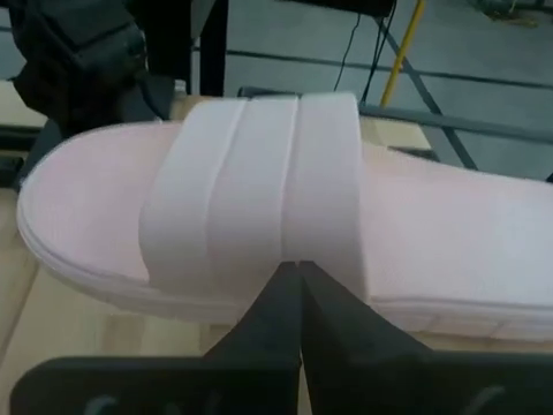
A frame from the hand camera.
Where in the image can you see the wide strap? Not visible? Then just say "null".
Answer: (290, 249)
